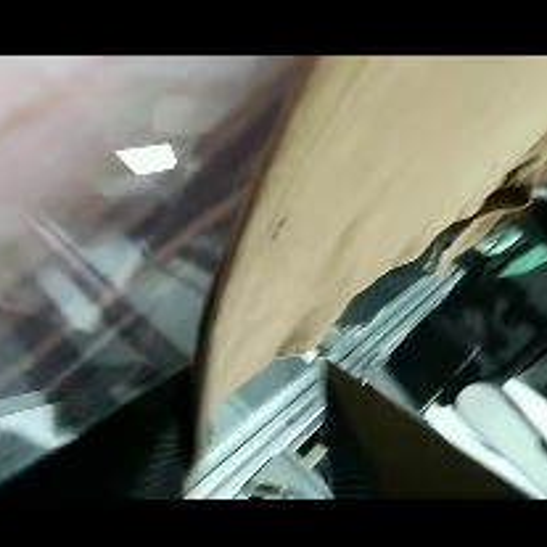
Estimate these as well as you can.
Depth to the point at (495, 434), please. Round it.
75 centimetres from the camera.
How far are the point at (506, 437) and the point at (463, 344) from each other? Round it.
I get 12 centimetres.
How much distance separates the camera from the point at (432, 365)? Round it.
About 74 centimetres from the camera.
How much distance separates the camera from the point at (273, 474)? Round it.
I'd estimate 49 centimetres.
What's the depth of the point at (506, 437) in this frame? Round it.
Maybe 75 centimetres.
